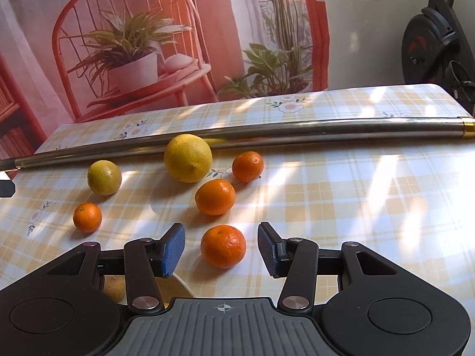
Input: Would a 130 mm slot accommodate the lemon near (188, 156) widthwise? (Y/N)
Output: Y
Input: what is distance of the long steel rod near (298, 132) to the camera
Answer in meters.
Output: It's 0.296 m away.
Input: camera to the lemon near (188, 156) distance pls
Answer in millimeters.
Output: Somewhere near 275 mm.
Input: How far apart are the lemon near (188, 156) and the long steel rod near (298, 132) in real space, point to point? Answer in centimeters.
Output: They're about 13.4 cm apart.
